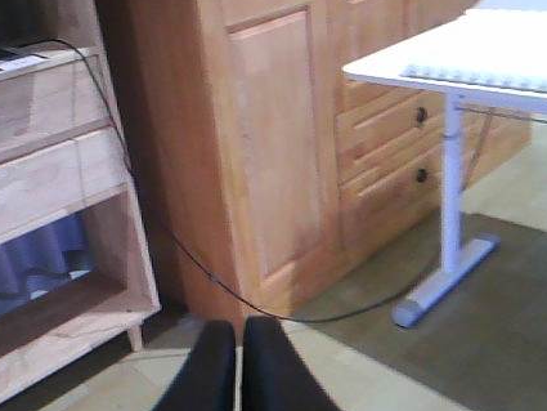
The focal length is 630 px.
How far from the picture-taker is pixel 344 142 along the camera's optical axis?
5.545ft

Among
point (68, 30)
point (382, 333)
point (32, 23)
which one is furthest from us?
point (382, 333)

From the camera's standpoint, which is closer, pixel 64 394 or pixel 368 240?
pixel 64 394

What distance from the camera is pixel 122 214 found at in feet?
4.968

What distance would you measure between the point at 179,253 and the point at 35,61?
656 mm

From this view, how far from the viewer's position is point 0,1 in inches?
57.14

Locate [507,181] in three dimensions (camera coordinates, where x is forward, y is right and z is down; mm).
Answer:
(2312, 825, -86)

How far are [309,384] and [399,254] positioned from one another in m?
1.874

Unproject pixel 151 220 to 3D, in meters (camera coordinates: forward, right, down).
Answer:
(1.691, -0.328, 0.042)

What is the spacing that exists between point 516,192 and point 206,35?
1388mm

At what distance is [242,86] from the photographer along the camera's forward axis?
1.368 m

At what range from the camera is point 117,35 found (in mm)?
1441

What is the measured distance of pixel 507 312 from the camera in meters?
1.605

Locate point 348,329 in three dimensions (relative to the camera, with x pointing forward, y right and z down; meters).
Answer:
(1.634, 0.188, 0.315)

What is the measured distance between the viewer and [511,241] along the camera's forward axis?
1.881 metres

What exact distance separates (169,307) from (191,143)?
22.07 inches

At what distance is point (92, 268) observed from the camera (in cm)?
179.4

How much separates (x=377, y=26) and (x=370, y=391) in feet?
2.987

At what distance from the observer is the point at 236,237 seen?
4.840 ft

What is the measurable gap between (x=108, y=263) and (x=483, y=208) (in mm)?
1230

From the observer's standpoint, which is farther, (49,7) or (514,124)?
(514,124)

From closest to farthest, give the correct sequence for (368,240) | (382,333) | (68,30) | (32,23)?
(68,30)
(32,23)
(382,333)
(368,240)
